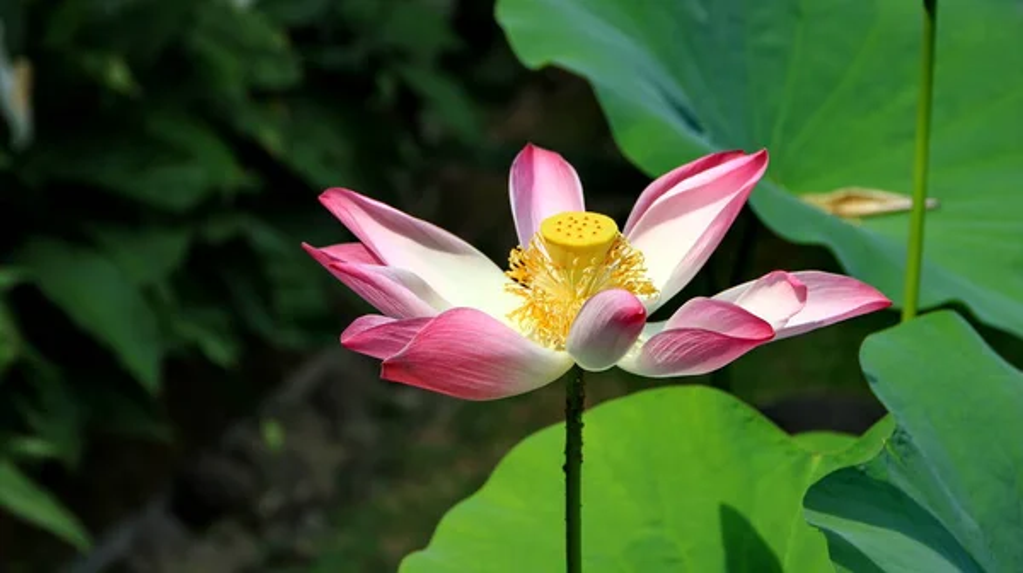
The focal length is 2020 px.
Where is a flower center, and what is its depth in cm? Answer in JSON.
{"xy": [570, 273], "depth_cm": 71.9}
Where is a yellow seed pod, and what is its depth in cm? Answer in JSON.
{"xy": [578, 237], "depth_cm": 69.6}
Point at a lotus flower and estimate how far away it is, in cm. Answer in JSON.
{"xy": [570, 283], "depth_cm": 72.4}
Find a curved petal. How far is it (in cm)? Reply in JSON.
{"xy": [423, 253], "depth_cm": 73.8}
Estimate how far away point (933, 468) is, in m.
0.73
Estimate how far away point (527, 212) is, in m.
0.77
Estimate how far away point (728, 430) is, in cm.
82.3
